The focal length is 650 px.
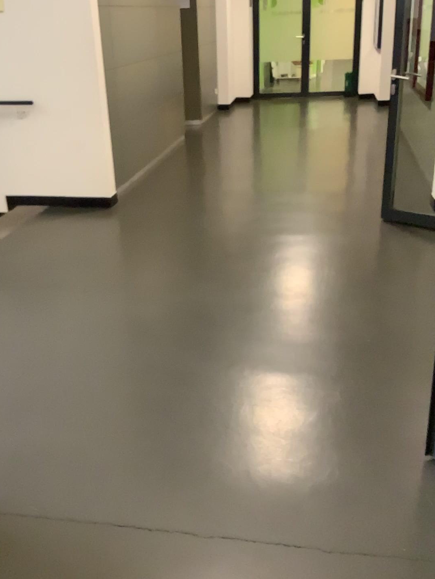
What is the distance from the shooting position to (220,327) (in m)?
3.35

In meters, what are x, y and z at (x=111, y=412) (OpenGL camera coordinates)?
(-0.43, -0.50, -2.65)

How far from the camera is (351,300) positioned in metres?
3.62

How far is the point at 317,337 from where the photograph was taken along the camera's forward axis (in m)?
3.23

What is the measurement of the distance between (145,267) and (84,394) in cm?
154

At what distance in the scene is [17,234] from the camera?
16.1ft

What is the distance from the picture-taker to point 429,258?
4204 mm

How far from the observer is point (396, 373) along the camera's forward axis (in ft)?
9.49

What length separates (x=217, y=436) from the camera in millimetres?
2476

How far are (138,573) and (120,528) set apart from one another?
7.7 inches

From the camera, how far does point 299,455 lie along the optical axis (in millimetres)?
2357

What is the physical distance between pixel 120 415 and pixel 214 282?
1458mm

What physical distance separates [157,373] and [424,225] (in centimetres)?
265

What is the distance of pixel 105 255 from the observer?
4.43 meters

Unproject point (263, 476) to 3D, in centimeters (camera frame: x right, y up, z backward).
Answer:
(16, -64, -225)

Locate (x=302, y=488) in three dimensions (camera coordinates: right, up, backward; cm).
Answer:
(28, -67, -219)

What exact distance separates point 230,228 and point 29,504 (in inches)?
122
